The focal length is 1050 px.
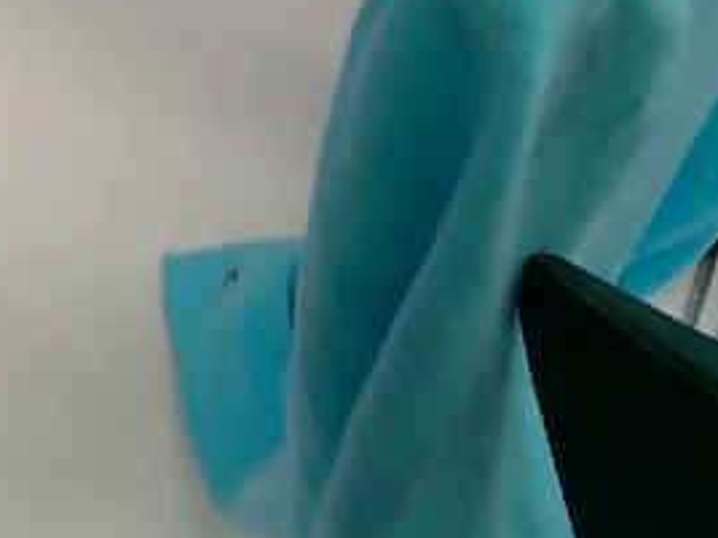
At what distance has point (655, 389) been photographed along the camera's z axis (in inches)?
4.40

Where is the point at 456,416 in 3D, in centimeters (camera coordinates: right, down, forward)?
(1.3, 1.9, 14.5)

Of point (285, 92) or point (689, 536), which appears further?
point (285, 92)

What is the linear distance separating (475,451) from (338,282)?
1.21 inches

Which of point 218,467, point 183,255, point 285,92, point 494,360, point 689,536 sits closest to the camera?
point 689,536

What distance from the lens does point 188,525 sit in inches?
19.75

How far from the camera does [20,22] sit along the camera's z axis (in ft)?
2.09

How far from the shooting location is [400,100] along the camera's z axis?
0.409 feet

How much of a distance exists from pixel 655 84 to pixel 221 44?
537mm

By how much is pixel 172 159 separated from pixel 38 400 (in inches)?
6.24

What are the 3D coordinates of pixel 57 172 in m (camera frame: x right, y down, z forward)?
(-0.174, -0.055, 0.587)

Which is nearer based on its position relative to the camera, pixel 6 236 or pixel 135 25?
pixel 6 236

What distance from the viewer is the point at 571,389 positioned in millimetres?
136

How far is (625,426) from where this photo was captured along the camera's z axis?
121 millimetres

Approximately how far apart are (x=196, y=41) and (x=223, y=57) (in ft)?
0.07

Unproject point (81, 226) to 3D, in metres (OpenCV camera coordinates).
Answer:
(-0.155, -0.024, 0.572)

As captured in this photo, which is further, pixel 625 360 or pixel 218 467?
pixel 218 467

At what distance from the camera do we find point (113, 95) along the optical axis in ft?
2.02

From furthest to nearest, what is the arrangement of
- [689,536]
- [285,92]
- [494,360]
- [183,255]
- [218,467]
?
[285,92], [183,255], [218,467], [494,360], [689,536]

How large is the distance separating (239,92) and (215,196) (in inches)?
2.99

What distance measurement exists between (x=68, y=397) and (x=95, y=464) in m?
0.04

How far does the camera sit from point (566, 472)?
0.14m

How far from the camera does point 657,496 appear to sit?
0.11 meters
